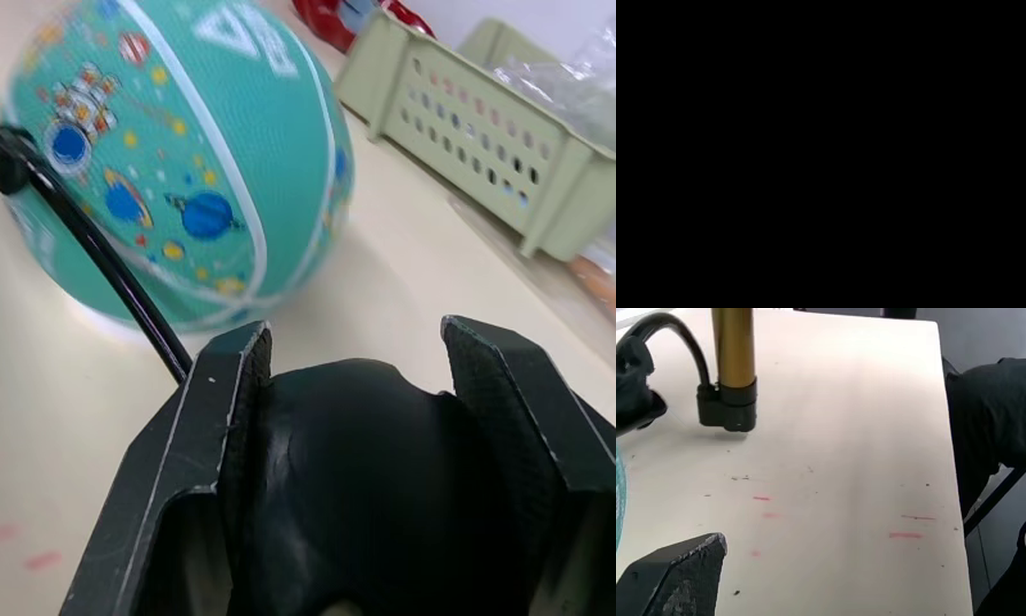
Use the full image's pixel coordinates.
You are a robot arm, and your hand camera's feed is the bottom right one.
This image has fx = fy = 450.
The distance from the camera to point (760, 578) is 0.239 metres.
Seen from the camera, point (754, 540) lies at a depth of 0.264 metres.
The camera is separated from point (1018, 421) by 0.844 metres.
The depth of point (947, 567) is 0.251 metres.
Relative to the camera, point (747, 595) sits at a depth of 0.228 metres.
